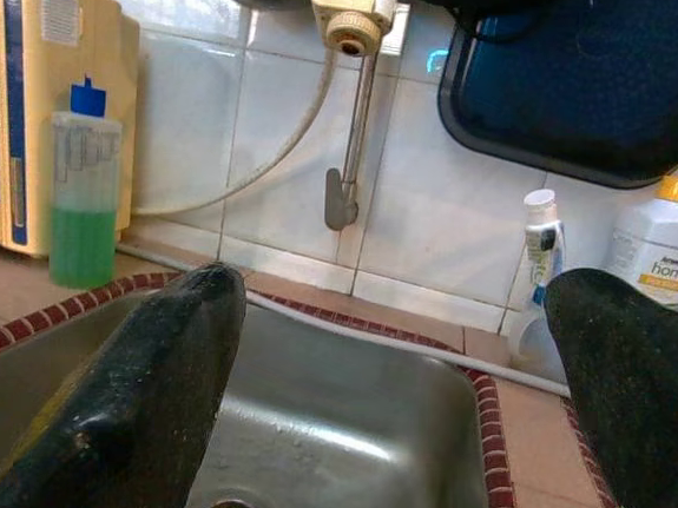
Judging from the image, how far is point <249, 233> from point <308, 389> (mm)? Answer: 217 millimetres
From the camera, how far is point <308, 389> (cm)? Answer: 55.9 centimetres
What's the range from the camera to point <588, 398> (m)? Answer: 0.084 metres
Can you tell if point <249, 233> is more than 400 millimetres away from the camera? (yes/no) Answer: Yes
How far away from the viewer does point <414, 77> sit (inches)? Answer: 21.4 inches
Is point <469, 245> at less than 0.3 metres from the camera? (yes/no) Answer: No
